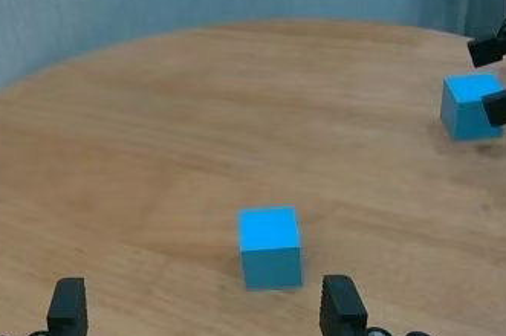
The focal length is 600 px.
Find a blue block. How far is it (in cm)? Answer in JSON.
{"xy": [269, 229], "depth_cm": 30.9}
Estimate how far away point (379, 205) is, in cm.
35.0
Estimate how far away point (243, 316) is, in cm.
30.4
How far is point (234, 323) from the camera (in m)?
0.302
